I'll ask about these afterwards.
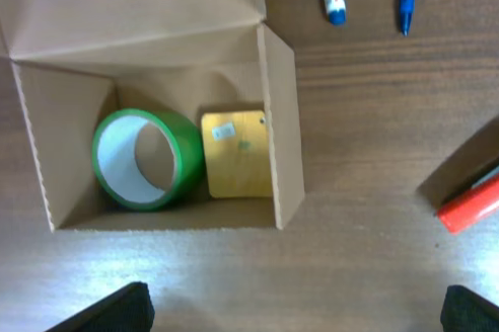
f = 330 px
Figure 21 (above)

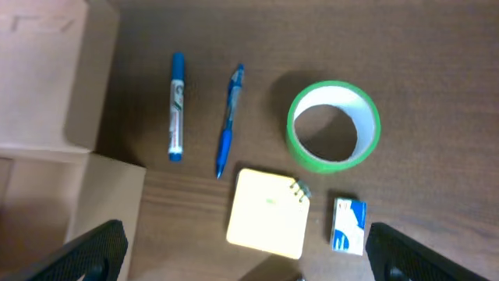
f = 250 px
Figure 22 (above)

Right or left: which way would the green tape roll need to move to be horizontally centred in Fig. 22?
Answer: left
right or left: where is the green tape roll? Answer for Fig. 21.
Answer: left
